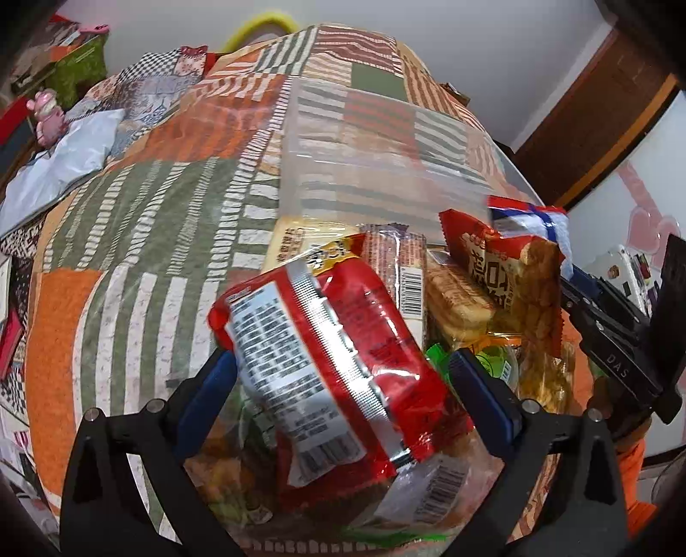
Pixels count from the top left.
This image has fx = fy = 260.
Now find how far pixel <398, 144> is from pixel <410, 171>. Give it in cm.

7.2cm.

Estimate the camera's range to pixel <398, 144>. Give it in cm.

33.5cm.

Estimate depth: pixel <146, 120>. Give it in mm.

504mm.

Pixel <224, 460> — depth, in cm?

10.6cm.

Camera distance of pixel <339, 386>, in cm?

9.4cm.

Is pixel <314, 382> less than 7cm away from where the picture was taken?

No.

